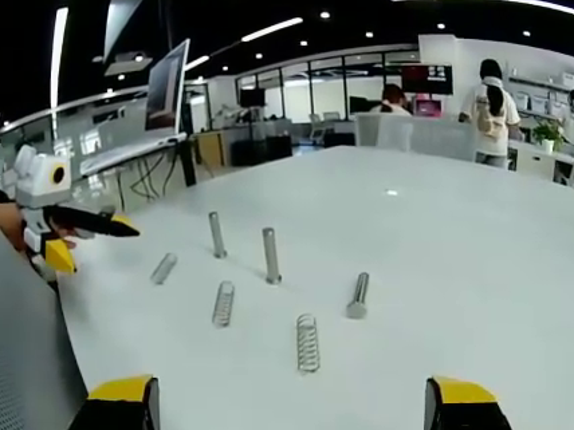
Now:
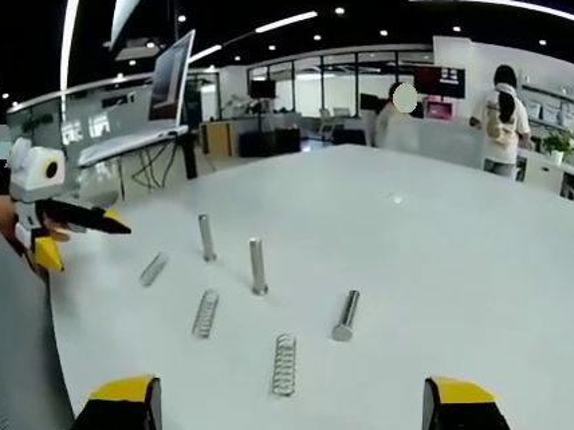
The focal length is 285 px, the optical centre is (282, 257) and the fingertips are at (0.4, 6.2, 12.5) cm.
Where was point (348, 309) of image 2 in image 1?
[359, 290]
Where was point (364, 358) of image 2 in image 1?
[378, 335]
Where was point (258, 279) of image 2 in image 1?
[271, 268]
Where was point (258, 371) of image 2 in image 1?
[281, 351]
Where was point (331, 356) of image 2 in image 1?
[350, 333]
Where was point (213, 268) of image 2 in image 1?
[225, 264]
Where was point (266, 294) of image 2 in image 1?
[280, 282]
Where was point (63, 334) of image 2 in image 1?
[77, 335]
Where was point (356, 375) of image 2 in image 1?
[375, 348]
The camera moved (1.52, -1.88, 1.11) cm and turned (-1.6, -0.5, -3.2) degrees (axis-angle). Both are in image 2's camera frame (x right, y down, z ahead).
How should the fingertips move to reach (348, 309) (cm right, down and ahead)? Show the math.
In image 1: (359, 290)
Lens distortion: small
Corrected for the turn = (359, 290) rotated by (1.6, 0.5, 3.2) degrees = (360, 286)
Parallax in y = 286 - 309 = -23 px
Pixels from centre = 286 - 257 = 29 px
Depth = (focal length * move down - pixels from centre * move ahead) / parallax = (285 * (-1.88) - 29 * 1.11) / (-23) = (-535.8 - 32.19) / (-23) = -567.99 / (-23) = 24.7 cm
Right of the camera ~ 5.9 cm
Down from the camera ~ 4.7 cm
From the fingertips = (right, down, depth) - fingertips = (5.9, 4.7, 24.7) - (0.4, 6.2, 12.5) = (5.5, -1.5, 12.2) cm
Between the fingers? no
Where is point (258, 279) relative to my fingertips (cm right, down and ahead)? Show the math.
In image 1: (271, 268)
Lens distortion: small
Corrected for the turn = (271, 268) rotated by (1.6, 0.5, 3.2) degrees = (273, 259)
Parallax in y = 259 - 279 = -20 px
Pixels from centre = 259 - 257 = 2 px
Depth = (focal length * move down - pixels from centre * move ahead) / parallax = (285 * (-1.88) - 2 * 1.11) / (-20) = (-535.8 - 2.22) / (-20) = -538.02 / (-20) = 26.9 cm
Right of the camera = (x - centre x) * depth / focal length = (258 - 282) * 26.9 / 285 = -2.3 cm
Down from the camera = (y - centre y) * depth / focal length = (279 - 257) * 26.9 / 285 = 2.1 cm
From the fingertips = (right, down, depth) - fingertips = (-2.3, 2.1, 26.9) - (0.4, 6.2, 12.5) = (-2.7, -4.1, 14.4) cm
Between the fingers? no
